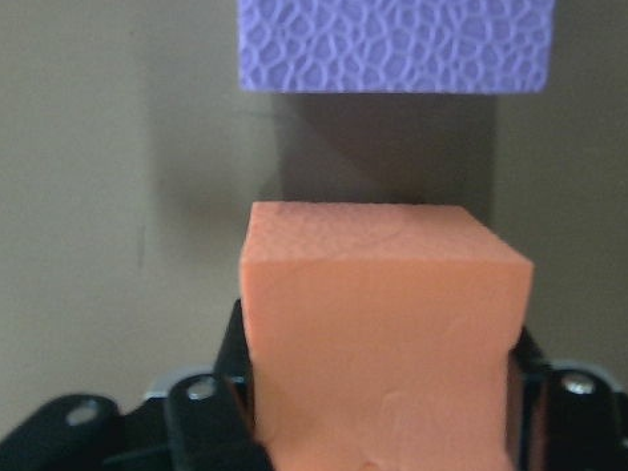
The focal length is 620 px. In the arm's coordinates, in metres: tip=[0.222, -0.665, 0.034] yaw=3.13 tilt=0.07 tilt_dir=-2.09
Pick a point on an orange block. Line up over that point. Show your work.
Orange block: pixel (383, 310)
Going straight down, the gripper lands at: (372, 329)
Gap right in the image ≈ 0.000 m
Gap up in the image ≈ 0.017 m
Image right, in the arm's axes = (cos(yaw), sin(yaw)) = (cos(3.13), sin(3.13)) = (-1.000, 0.012)
Image up, in the arm's axes = (-sin(yaw), cos(yaw)) = (-0.012, -1.000)
Move = gap right × image right + gap up × image up = 0.000 × (-1.000, 0.012) + 0.017 × (-0.012, -1.000) = (0.000, -0.017) m
Target = tip + move = (0.222, -0.665) + (0.000, -0.017) = (0.222, -0.682) m
Length of the move = √(0.000² + (-0.017)²) = 0.017 m
Lined up to begin with (within 0.02 m)? 0.017 < 0.02, so yes
